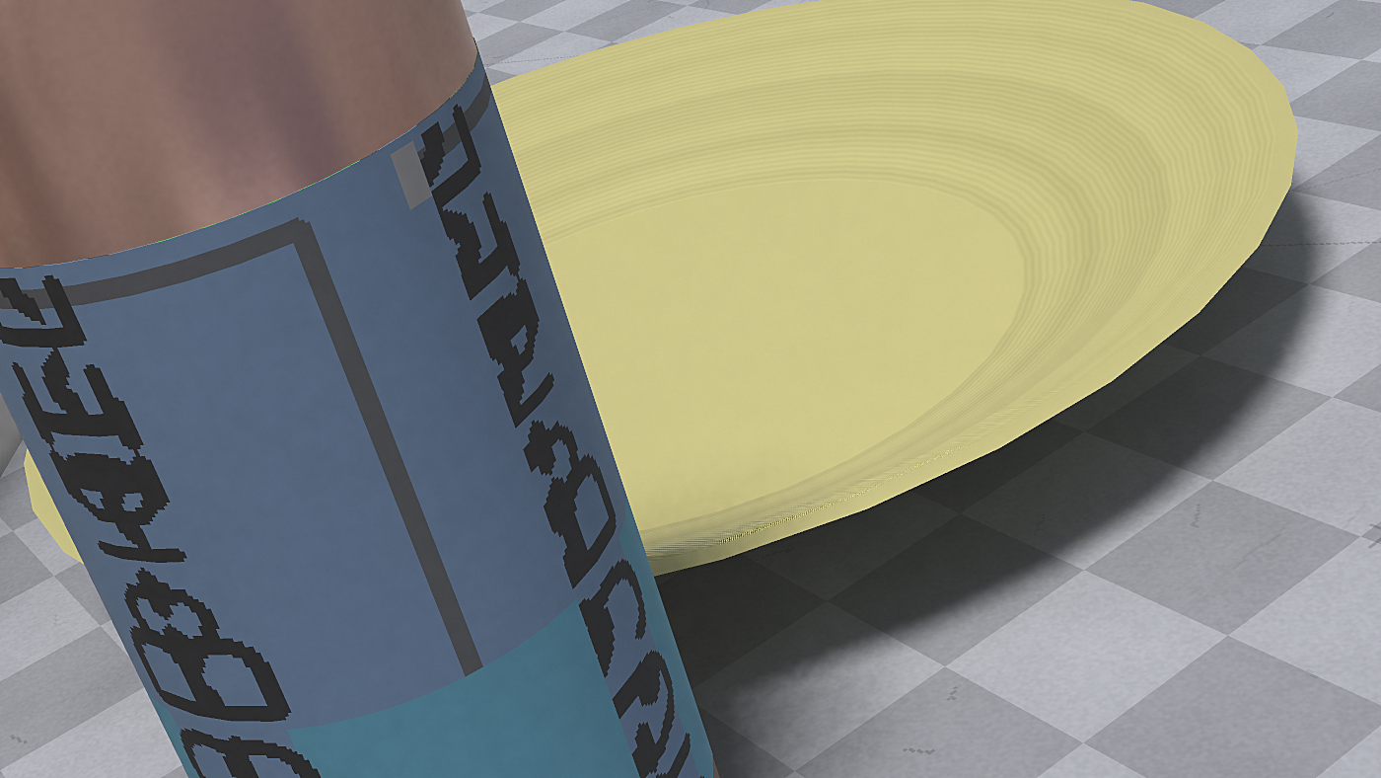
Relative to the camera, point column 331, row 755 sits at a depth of 7 in.
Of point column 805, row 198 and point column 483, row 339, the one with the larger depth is point column 805, row 198.
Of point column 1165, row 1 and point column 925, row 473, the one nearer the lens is point column 925, row 473.
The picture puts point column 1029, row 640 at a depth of 9 in.
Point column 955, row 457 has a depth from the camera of 9 in.
